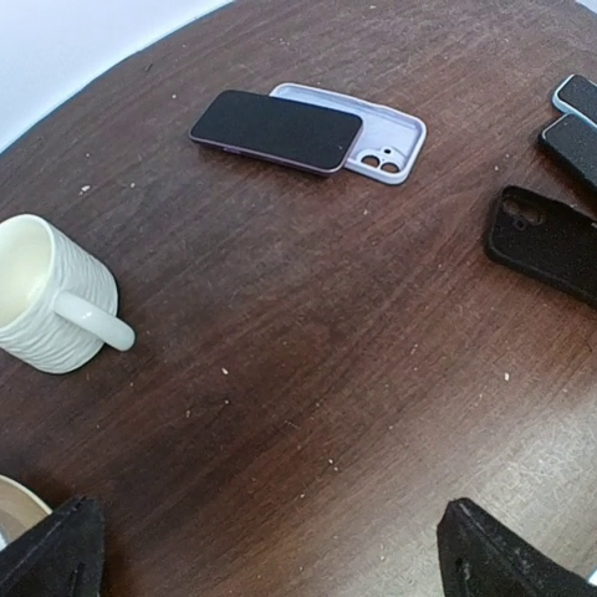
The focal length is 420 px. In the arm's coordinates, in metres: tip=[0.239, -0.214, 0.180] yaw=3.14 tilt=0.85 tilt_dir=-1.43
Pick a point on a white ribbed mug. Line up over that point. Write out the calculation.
White ribbed mug: at (39, 297)
Spot straight below the gripper: (312, 500)
Error right in the image ≈ -0.158 m
Error up in the image ≈ 0.111 m
Image right, in the arm's axes = (cos(yaw), sin(yaw)) = (cos(3.14), sin(3.14)) = (-1.000, 0.002)
Image up, in the arm's axes = (-sin(yaw), cos(yaw)) = (-0.002, -1.000)
Move = error right × image right + error up × image up = -0.158 × (-1.000, 0.002) + 0.111 × (-0.002, -1.000) = (0.158, -0.111) m
New position = tip + move = (0.239, -0.214) + (0.158, -0.111) = (0.397, -0.325) m
Distance to move = √(0.158² + (-0.111)²) = 0.193 m
Lined up to begin with (within 0.02 m)? 0.193 ≥ 0.02, so no
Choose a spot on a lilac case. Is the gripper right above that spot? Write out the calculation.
Lilac case: at (387, 148)
Spot straight below the gripper: (312, 500)
Error right in the image ≈ 0.076 m
Error up in the image ≈ 0.270 m
Image right, in the arm's axes = (cos(yaw), sin(yaw)) = (cos(3.14), sin(3.14)) = (-1.000, 0.002)
Image up, in the arm's axes = (-sin(yaw), cos(yaw)) = (-0.002, -1.000)
Move = error right × image right + error up × image up = 0.076 × (-1.000, 0.002) + 0.270 × (-0.002, -1.000) = (-0.077, -0.270) m
New position = tip + move = (0.239, -0.214) + (-0.077, -0.270) = (0.162, -0.484) m
Distance to move = √((-0.077)² + (-0.270)²) = 0.281 m
Lined up (within 0.02 m)? 0.281 ≥ 0.02, so no
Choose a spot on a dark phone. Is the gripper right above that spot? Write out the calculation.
Dark phone: at (310, 137)
Spot straight below the gripper: (312, 500)
Error right in the image ≈ 0.010 m
Error up in the image ≈ 0.273 m
Image right, in the arm's axes = (cos(yaw), sin(yaw)) = (cos(3.14), sin(3.14)) = (-1.000, 0.002)
Image up, in the arm's axes = (-sin(yaw), cos(yaw)) = (-0.002, -1.000)
Move = error right × image right + error up × image up = 0.010 × (-1.000, 0.002) + 0.273 × (-0.002, -1.000) = (-0.011, -0.273) m
New position = tip + move = (0.239, -0.214) + (-0.011, -0.273) = (0.228, -0.487) m
Distance to move = √((-0.011)² + (-0.273)²) = 0.273 m
Lined up (within 0.02 m)? 0.273 ≥ 0.02, so no
